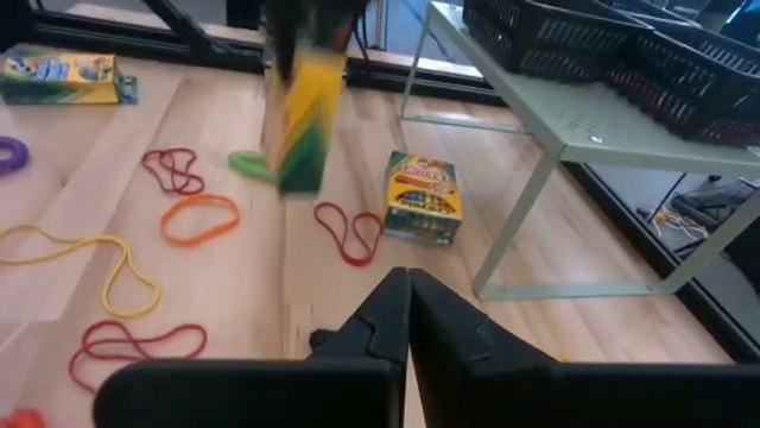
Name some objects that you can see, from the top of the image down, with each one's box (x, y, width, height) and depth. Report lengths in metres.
black plastic basket: [463, 0, 188, 83], 0.298 m
black plastic basket: [607, 19, 153, 127], 0.261 m
red object: [141, 147, 64, 48], 0.360 m
green rubber band: [228, 151, 49, 31], 0.393 m
orange rubber band: [160, 193, 80, 54], 0.324 m
red object: [68, 320, 140, 74], 0.233 m

